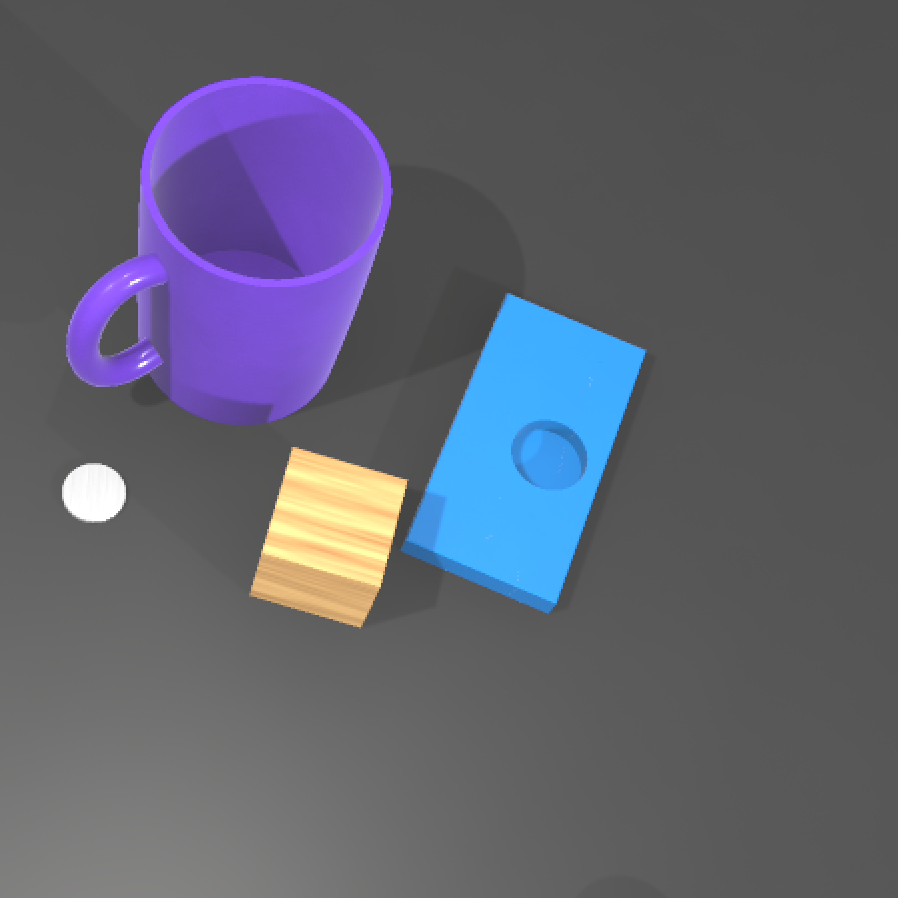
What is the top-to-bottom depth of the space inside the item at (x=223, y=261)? 9 centimeters
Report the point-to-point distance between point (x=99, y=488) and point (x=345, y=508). 9 centimeters
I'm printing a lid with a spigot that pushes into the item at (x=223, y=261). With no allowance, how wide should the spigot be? 7 centimeters
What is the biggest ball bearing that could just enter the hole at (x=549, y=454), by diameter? 3 centimeters
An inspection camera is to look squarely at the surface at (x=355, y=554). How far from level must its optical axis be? 90 deg
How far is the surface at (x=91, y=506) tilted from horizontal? 0 deg
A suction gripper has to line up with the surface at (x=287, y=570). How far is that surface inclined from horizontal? 89 deg
